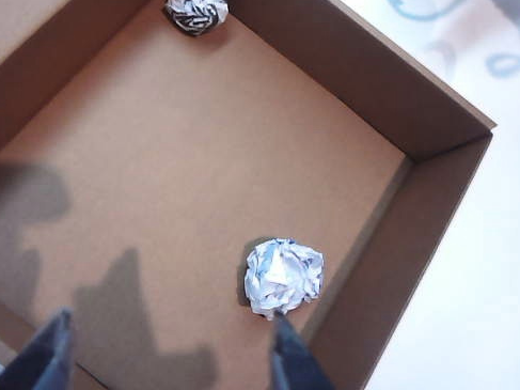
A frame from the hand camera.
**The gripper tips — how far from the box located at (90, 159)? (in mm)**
169

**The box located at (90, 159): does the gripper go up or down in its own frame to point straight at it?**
down

